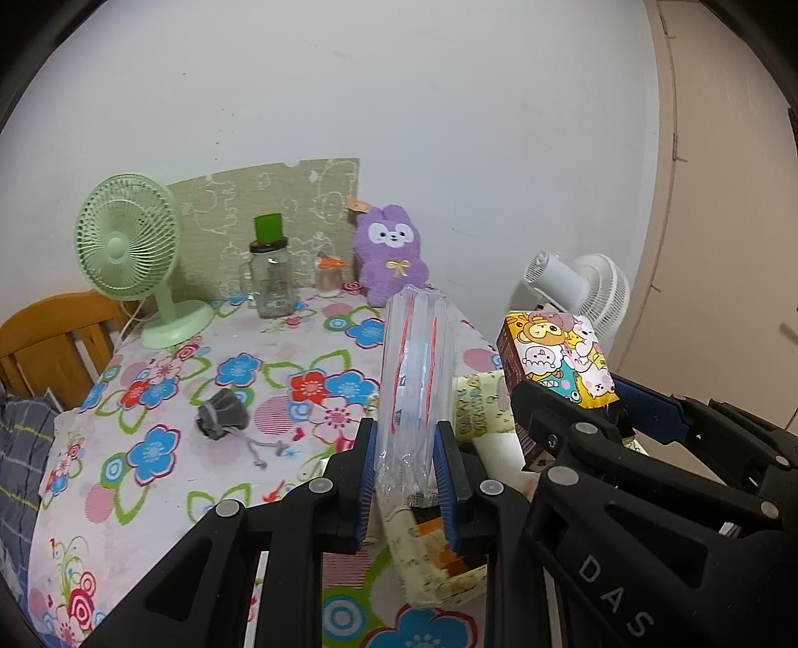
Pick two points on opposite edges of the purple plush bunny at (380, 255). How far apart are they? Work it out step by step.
Physical size ≈ 12.5 cm
Edge pixels: (358, 261), (420, 246)
Size in pixels = √((420 - 358)² + (261 - 246)²) = 64 px
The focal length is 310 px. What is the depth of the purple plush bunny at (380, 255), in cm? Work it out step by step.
Distance from the camera = focal length × physical size / size in pixels = 310 × 12.5 / 64 = 60.5 cm
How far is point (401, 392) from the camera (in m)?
0.119
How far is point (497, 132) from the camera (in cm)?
57.7
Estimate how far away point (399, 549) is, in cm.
14.7
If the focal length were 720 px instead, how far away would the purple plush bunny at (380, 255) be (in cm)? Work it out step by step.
Distance from the camera = focal length × physical size / size in pixels = 720 × 12.5 / 64 = 140.6 cm
